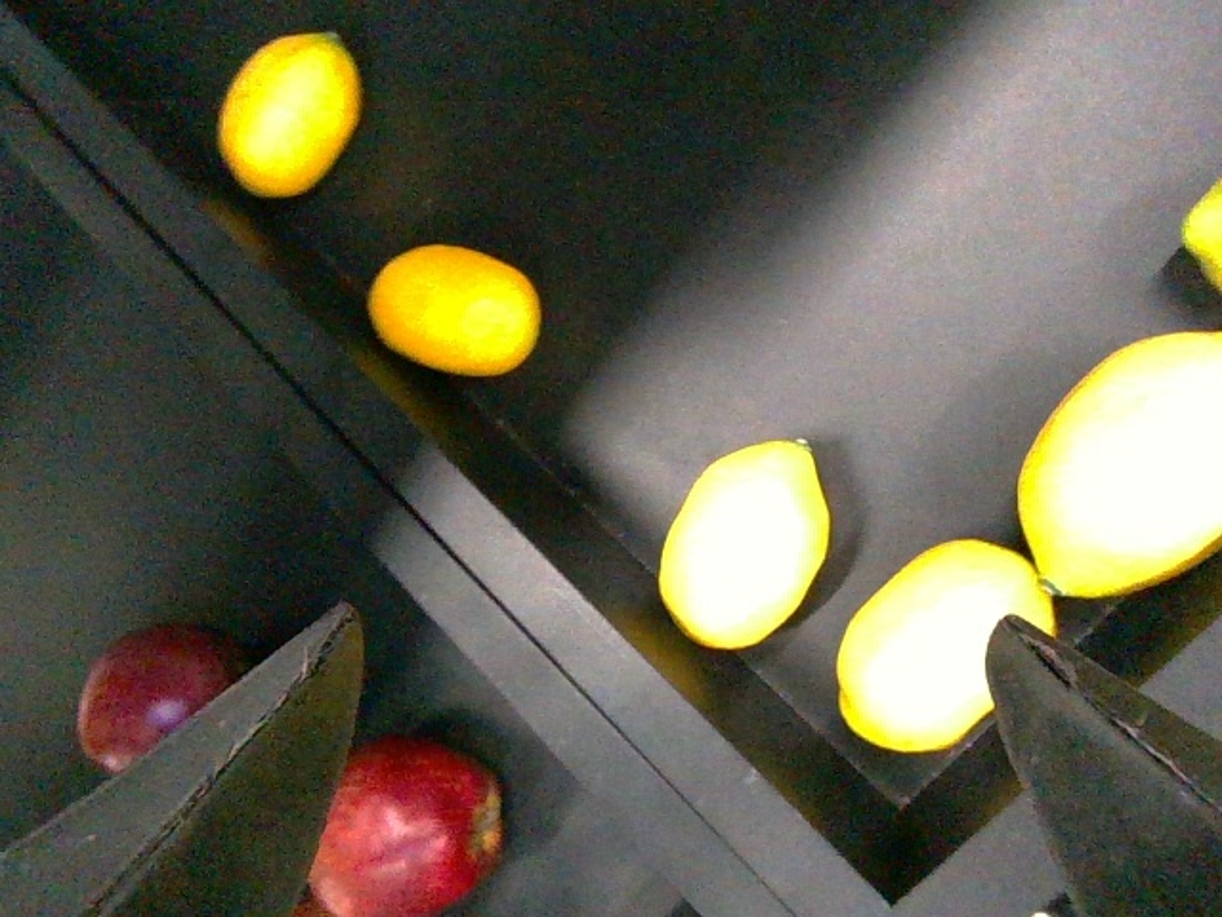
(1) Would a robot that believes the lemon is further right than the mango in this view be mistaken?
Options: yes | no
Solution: no
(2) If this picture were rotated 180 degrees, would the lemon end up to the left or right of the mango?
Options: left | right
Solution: left
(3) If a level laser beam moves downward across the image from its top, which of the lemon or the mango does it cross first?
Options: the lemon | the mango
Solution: the mango
